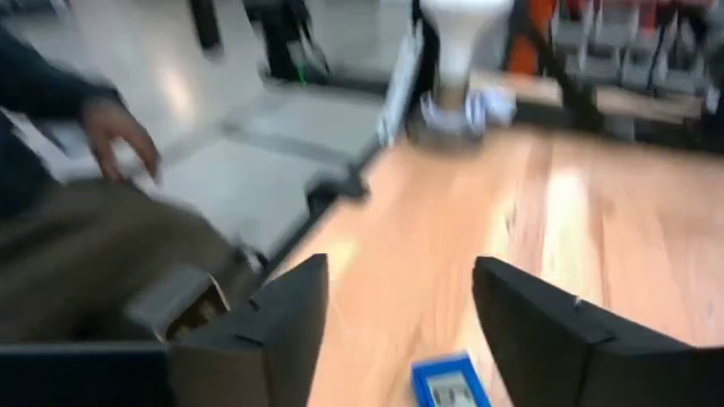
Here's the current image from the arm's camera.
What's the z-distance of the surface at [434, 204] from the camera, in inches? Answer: The depth is 13.7 in.
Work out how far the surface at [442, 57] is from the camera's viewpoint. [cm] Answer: It's about 40.1 cm away.
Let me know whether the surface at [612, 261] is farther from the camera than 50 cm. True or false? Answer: False.
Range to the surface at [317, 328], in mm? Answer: Roughly 90 mm from the viewpoint.
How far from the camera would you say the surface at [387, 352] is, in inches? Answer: I'd say 8.9 in.
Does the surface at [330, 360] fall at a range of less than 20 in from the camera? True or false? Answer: True.
